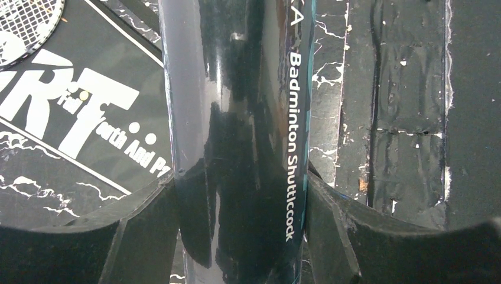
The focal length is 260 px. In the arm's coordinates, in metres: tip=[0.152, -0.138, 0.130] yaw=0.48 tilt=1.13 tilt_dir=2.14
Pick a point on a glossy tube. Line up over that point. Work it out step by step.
Glossy tube: at (238, 41)
Going straight down, the gripper lands at: (241, 174)
Error right in the picture: about 0.013 m
Error up in the picture: about 0.035 m
Picture right, in the arm's axes = (cos(yaw), sin(yaw)) = (cos(0.48), sin(0.48)) = (0.887, 0.462)
Picture up, in the arm's axes = (-sin(yaw), cos(yaw)) = (-0.462, 0.887)
Move = error right * picture right + error up * picture up = 0.013 * (0.887, 0.462) + 0.035 * (-0.462, 0.887) = (-0.005, 0.037) m
New position = tip + move = (0.152, -0.138) + (-0.005, 0.037) = (0.147, -0.101) m
Distance to move = sqrt((-0.005)^2 + 0.037^2) = 0.037 m
Lined up to begin with (within 0.02 m)? 0.037 >= 0.02, so no
